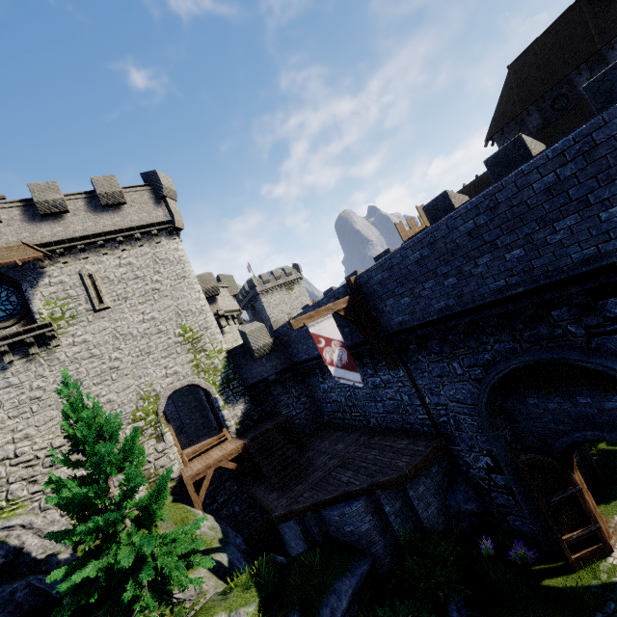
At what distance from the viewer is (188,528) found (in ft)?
34.4

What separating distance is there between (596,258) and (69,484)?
46.6ft

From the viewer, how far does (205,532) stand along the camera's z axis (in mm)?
13391

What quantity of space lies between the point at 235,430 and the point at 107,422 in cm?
979

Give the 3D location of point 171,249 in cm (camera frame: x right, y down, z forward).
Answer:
(-898, -387, 2016)

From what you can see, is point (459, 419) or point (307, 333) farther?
point (307, 333)

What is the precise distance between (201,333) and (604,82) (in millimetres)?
19997

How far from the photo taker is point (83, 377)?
16.3 m

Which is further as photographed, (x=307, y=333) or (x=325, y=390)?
(x=325, y=390)

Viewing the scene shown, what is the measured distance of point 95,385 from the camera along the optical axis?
1645 cm

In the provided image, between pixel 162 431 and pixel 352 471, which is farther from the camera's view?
pixel 162 431

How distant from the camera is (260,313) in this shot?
5881cm

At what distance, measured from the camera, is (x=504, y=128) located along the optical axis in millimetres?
30266

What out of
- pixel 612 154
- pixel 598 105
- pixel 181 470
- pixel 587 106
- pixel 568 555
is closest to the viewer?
pixel 612 154

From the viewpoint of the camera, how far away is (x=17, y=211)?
1677cm

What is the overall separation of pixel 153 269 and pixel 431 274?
55.0 feet

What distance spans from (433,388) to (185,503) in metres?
12.7

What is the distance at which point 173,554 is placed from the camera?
9266 mm

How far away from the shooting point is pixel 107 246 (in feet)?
60.9

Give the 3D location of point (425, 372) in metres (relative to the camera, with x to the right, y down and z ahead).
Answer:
(4.44, 2.43, 11.70)

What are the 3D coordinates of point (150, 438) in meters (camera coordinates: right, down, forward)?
(-8.61, 7.08, 16.84)

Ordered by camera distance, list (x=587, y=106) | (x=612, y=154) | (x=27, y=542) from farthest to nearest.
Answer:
1. (x=587, y=106)
2. (x=27, y=542)
3. (x=612, y=154)

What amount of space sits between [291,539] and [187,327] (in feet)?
41.5
